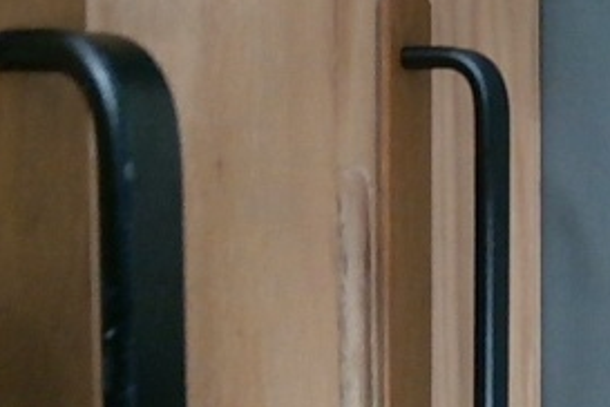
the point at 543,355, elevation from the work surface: 0.0 centimetres
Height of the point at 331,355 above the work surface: 17.7 centimetres
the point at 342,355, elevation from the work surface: 17.1 centimetres
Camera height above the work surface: 36.8 centimetres
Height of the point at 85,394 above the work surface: 26.3 centimetres
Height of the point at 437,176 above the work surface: 11.4 centimetres
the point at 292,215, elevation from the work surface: 19.4 centimetres
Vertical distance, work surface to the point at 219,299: 22.2 centimetres
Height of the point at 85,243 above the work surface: 26.2 centimetres
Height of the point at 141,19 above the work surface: 24.5 centimetres
